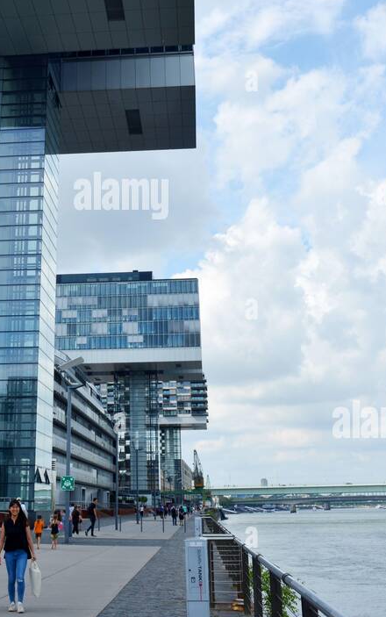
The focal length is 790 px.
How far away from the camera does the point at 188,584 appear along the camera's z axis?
12069 millimetres

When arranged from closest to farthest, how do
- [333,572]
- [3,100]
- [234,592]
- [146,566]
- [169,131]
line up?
[234,592] < [146,566] < [333,572] < [3,100] < [169,131]

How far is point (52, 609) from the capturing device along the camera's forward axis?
13.1 m

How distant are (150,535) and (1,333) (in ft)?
46.6

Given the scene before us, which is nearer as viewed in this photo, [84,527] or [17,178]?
[17,178]

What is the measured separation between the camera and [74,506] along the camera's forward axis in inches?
1654

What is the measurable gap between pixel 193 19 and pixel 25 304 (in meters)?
18.8

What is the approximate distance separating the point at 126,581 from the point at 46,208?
1098 inches

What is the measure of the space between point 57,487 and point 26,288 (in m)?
30.8

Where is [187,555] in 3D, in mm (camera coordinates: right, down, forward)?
(-105, 3571, 11883)

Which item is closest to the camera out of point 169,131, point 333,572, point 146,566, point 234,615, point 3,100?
point 234,615

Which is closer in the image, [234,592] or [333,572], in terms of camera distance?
[234,592]

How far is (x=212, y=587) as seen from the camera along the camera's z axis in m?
14.5

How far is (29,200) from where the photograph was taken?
4179cm

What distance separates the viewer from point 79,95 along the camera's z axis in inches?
1858

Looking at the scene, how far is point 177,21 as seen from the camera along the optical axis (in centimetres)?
4383

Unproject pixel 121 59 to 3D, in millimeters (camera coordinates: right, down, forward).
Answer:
(-4336, -15243, 46858)

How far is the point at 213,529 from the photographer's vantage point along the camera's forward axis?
26311mm

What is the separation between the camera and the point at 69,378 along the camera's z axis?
3351 cm

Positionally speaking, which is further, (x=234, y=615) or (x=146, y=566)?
(x=146, y=566)

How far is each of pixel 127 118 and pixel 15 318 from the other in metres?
17.4

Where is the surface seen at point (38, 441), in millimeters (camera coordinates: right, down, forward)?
(-7860, 6724, 40040)

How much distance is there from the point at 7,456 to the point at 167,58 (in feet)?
82.3
